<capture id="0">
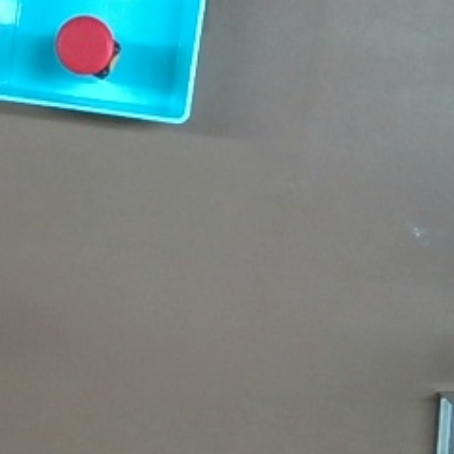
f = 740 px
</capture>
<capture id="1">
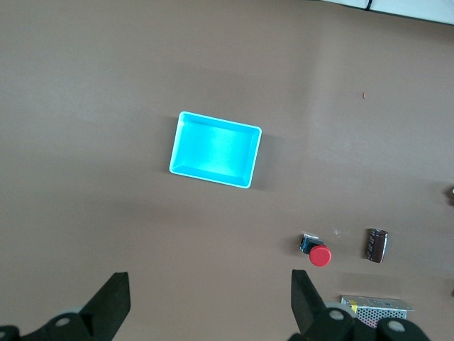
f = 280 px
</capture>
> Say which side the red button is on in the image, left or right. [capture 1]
Right
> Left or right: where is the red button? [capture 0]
Left
